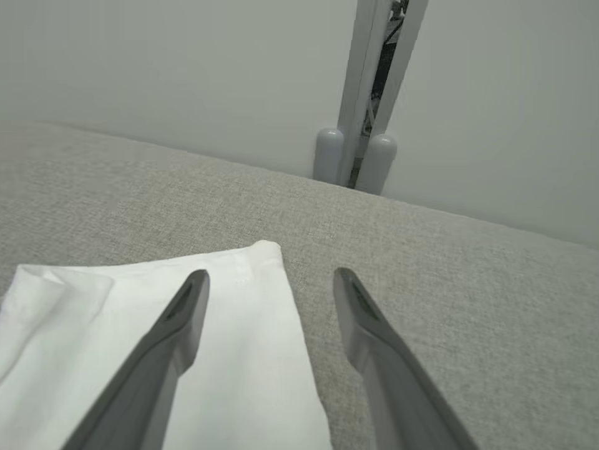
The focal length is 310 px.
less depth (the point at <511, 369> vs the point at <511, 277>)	the point at <511, 369>
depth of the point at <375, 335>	3.1 inches
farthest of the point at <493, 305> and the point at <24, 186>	the point at <24, 186>
